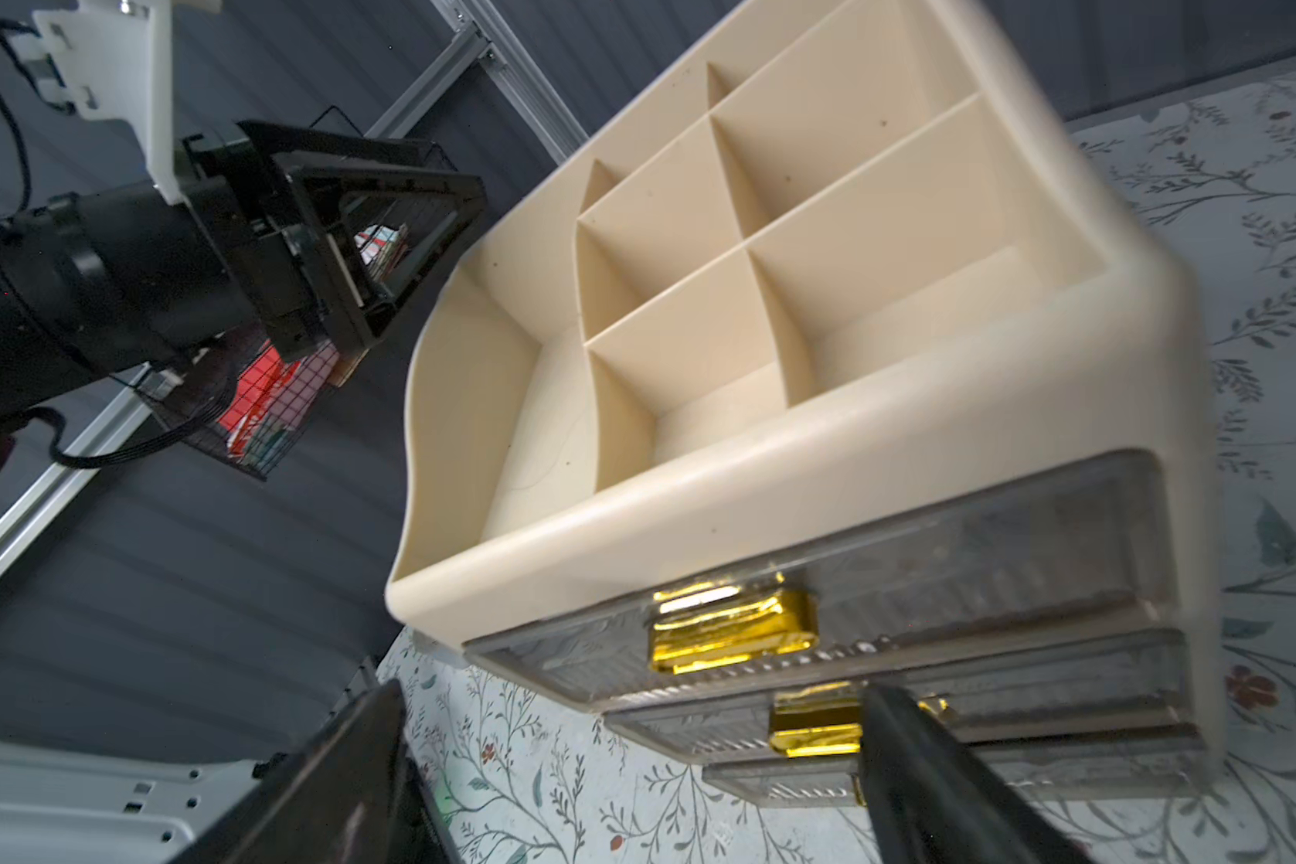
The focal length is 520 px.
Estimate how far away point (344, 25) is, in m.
0.633
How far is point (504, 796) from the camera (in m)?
0.420
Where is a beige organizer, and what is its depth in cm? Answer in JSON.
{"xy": [826, 307], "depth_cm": 16.1}
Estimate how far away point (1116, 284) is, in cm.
7.5
